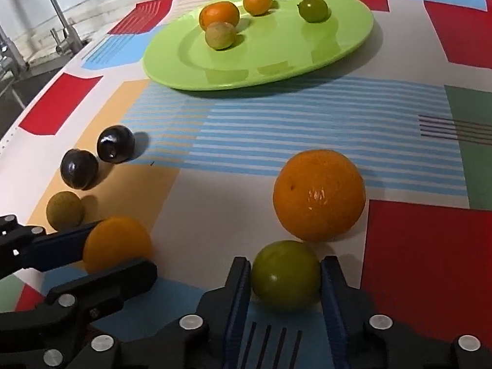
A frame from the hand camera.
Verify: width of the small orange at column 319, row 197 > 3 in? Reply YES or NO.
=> NO.
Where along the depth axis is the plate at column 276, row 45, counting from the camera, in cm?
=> About 24.7 cm.
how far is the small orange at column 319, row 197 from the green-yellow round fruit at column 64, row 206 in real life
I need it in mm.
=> About 153 mm.
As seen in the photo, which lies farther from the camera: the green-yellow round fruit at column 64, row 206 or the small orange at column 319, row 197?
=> The green-yellow round fruit.
